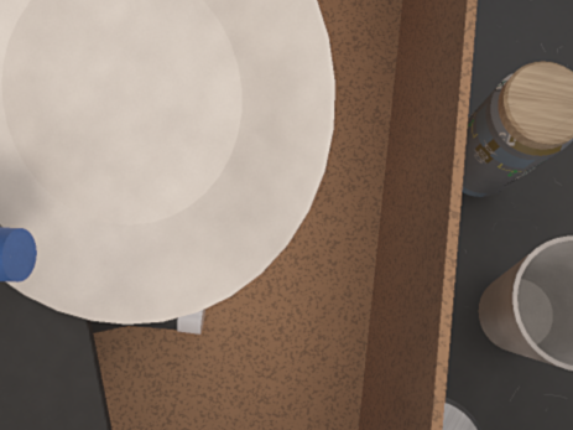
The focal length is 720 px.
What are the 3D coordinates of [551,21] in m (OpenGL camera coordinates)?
(0.231, 0.168, -0.635)

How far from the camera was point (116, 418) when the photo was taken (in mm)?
547

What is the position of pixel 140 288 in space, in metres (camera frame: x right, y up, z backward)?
(-0.088, -0.044, -0.433)

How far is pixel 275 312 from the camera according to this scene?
1.867ft

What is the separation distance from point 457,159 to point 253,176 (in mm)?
114

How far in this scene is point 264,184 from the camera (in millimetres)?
407

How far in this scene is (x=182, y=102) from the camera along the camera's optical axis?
16.42 inches

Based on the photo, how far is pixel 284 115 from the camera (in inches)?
15.60

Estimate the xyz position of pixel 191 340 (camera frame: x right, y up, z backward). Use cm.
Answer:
(-7.5, -9.8, -56.1)

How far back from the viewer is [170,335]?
1.842 ft

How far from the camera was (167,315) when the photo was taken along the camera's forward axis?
1.391 ft

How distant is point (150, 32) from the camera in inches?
16.26

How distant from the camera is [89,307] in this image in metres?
0.437
